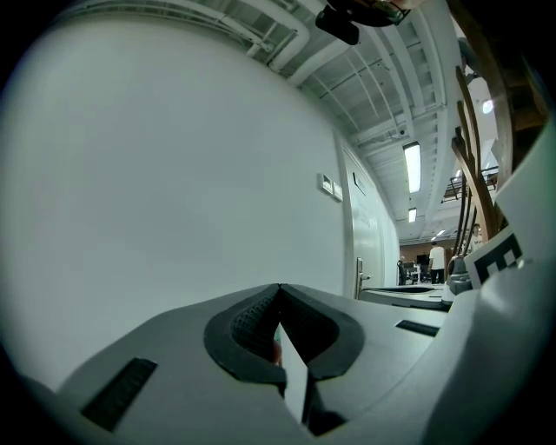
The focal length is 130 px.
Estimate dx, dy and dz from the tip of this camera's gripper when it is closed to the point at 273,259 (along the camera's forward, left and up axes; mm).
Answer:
(252, 27, -53)

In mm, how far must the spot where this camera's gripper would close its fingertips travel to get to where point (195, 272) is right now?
223

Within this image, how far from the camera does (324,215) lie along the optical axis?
580 millimetres

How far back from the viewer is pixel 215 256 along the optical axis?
0.867ft

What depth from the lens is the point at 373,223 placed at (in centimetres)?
124.0

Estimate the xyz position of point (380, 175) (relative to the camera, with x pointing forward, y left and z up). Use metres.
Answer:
(2.156, -1.990, 0.931)

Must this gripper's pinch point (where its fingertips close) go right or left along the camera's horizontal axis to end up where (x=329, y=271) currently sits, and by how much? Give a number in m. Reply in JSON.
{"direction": "right", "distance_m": 0.214}

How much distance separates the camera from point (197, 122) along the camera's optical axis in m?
0.275

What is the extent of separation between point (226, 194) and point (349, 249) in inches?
27.79

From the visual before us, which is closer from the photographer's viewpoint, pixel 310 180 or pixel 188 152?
pixel 188 152

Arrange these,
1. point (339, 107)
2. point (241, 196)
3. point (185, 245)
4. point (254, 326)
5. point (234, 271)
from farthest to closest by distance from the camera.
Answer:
point (339, 107) > point (241, 196) > point (234, 271) > point (185, 245) > point (254, 326)

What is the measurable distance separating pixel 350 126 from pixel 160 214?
6.355 ft

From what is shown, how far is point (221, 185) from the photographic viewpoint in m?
0.298

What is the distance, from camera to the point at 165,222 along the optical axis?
214 millimetres

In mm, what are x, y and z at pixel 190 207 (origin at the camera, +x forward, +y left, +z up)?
(247, 190, 31)

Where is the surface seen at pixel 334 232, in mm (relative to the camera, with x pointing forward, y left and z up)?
(623, -274, -53)

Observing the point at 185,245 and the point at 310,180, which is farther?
the point at 310,180

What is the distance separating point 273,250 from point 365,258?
0.924 m

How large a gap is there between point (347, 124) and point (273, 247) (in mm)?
1775

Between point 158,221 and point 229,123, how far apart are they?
34.2 cm

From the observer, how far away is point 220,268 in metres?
0.265

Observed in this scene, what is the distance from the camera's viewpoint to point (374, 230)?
1.248 m

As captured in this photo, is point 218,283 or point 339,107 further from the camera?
point 339,107

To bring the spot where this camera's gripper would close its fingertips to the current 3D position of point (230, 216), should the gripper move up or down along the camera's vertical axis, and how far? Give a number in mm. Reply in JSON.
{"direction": "up", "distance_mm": 65}

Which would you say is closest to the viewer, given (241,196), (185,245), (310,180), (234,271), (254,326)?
(254,326)

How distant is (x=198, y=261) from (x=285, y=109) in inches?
29.40

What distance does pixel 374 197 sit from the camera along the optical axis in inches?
59.64
